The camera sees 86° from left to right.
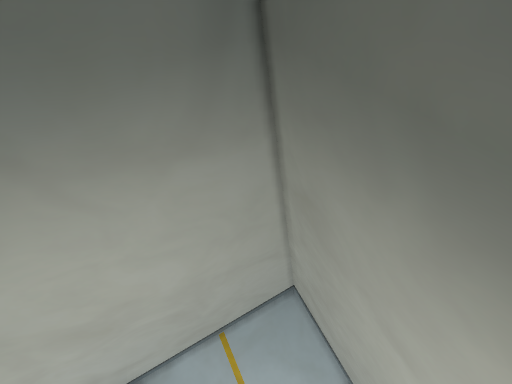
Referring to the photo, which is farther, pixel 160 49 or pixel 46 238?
pixel 46 238

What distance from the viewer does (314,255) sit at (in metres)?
1.198

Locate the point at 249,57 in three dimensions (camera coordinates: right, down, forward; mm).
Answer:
(-15, -315, 647)

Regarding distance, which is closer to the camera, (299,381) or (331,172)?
(331,172)

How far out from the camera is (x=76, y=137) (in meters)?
0.593

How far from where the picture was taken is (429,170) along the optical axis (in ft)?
1.197

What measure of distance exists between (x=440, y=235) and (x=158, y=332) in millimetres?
1767

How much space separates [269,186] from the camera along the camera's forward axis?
1094 millimetres

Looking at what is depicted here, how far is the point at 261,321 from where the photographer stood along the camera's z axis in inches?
94.86

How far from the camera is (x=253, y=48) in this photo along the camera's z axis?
0.636 meters

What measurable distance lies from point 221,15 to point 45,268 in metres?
0.865

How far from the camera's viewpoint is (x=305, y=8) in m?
0.440

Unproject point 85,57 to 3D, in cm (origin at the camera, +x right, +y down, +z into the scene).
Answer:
(-30.6, -24.2, 49.6)

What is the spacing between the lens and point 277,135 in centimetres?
87.5

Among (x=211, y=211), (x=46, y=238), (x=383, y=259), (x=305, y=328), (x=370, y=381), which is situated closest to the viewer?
(x=383, y=259)

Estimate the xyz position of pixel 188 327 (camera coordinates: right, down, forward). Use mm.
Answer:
(-469, 942, 1922)

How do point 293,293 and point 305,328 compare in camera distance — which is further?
point 293,293

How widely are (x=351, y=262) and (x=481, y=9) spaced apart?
0.690 m

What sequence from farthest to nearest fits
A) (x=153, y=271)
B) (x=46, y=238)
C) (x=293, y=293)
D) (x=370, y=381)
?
(x=293, y=293)
(x=370, y=381)
(x=153, y=271)
(x=46, y=238)

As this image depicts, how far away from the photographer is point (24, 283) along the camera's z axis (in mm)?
843

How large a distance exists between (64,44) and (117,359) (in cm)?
187.6

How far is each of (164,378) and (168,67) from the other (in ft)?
8.359

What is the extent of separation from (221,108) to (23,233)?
60.1cm
